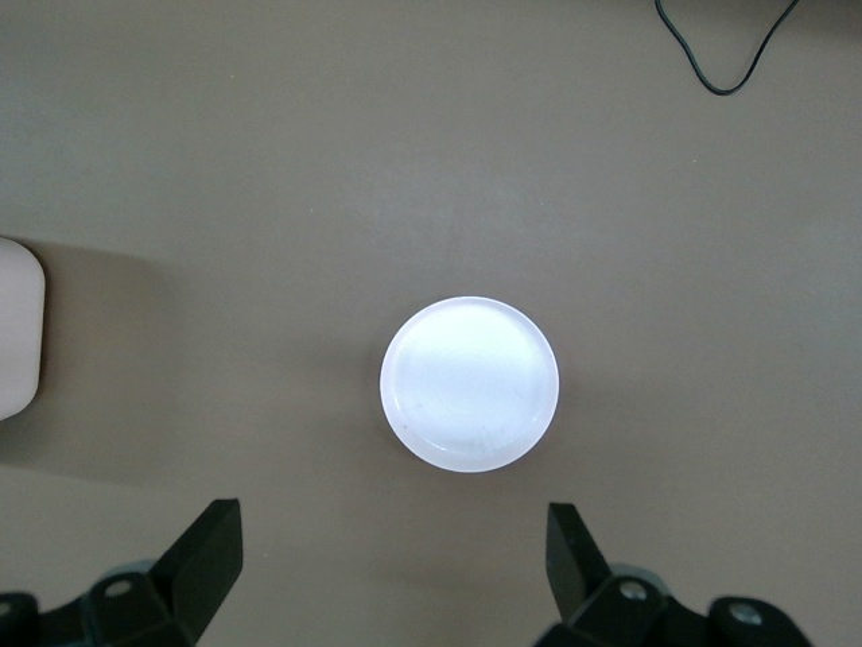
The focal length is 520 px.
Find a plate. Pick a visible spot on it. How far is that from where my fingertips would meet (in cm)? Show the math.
Where the fingertips would meet: pixel (400, 515), depth ≈ 16.4 cm
Plate: pixel (468, 374), depth ≈ 55.2 cm
Ahead = object depth - fingertip depth = 55.2 - 16.4 = 38.8 cm
Right of the fingertips ≈ 4.6 cm
Down from the fingertips ≈ -0.9 cm
Distance = sqrt(ahead^2 + right^2 + down^2) = sqrt(38.8^2 + 4.6^2 + (-0.9)^2) = 39.1 cm
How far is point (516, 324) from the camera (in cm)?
54.0
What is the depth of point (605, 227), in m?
0.538
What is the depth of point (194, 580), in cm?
12.0
